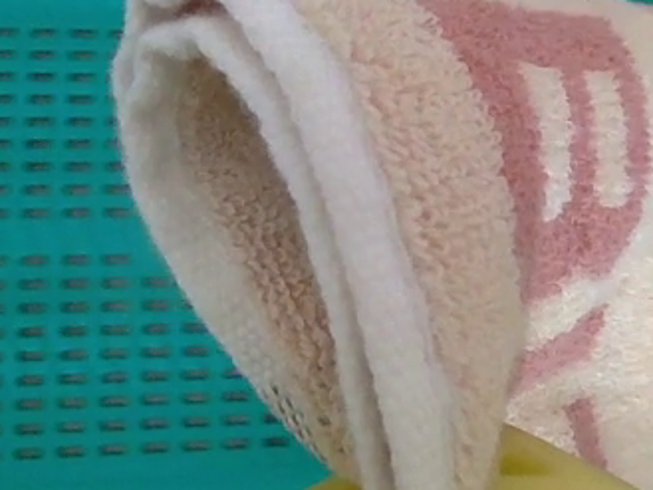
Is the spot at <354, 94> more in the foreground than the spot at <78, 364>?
Yep.
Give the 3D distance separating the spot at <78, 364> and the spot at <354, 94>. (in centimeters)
26.6
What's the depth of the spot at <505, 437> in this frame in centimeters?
8.4
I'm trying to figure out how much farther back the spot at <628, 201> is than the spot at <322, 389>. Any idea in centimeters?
2.5
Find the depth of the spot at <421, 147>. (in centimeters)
7.6
